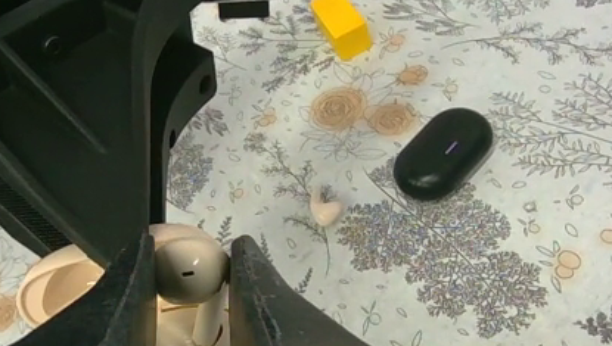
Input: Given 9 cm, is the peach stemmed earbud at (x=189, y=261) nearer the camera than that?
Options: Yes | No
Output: No
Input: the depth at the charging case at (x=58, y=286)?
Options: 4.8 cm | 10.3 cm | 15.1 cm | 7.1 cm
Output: 15.1 cm
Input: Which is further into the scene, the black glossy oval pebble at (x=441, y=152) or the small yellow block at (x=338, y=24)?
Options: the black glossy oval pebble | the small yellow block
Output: the small yellow block
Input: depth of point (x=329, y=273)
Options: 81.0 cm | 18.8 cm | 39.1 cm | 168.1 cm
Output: 39.1 cm
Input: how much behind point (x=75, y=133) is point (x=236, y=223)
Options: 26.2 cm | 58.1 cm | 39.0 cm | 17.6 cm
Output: 26.2 cm
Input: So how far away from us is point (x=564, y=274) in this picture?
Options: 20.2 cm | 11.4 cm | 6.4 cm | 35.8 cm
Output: 35.8 cm
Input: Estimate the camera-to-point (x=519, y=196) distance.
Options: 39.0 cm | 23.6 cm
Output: 39.0 cm
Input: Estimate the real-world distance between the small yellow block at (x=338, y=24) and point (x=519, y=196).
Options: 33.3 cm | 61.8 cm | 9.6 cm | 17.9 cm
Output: 17.9 cm
